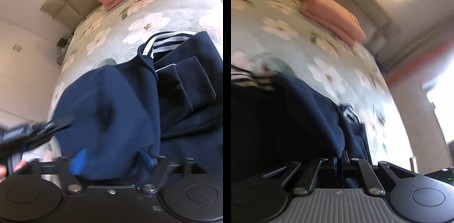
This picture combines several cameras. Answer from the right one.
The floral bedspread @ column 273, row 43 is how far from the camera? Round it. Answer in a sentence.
From the viewpoint of this photo, the floral bedspread @ column 273, row 43 is 35 centimeters away.

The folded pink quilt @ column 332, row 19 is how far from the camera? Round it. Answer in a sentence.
From the viewpoint of this photo, the folded pink quilt @ column 332, row 19 is 83 centimeters away.

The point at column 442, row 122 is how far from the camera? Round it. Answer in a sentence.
From the viewpoint of this photo, the point at column 442, row 122 is 142 centimeters away.

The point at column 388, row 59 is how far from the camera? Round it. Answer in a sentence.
From the viewpoint of this photo, the point at column 388, row 59 is 212 centimeters away.

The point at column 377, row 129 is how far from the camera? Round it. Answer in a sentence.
From the viewpoint of this photo, the point at column 377, row 129 is 61 centimeters away.

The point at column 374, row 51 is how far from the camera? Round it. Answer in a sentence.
From the viewpoint of this photo, the point at column 374, row 51 is 178 centimeters away.

